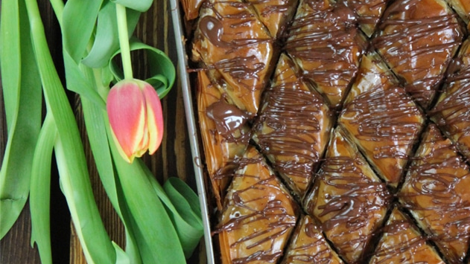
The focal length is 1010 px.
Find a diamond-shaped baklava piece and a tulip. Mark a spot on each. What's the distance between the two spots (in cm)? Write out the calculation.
Diamond-shaped baklava piece: at (252, 238), depth ≈ 60.6 cm
Tulip: at (135, 117), depth ≈ 59.9 cm
Offset across the image ≈ 10.1 cm
Depth offset = 60.6 - 59.9 = 0.7 cm
Total distance = √(offset across the image² + depth offset²) = √(10.1² + 0.7²) = 10.1 cm
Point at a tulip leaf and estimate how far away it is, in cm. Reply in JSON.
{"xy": [45, 216], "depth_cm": 64.5}
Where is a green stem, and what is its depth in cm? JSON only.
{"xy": [77, 220], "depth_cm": 64.4}
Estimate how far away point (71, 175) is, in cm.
64.8
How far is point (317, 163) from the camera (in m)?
0.61
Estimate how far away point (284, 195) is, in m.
0.61
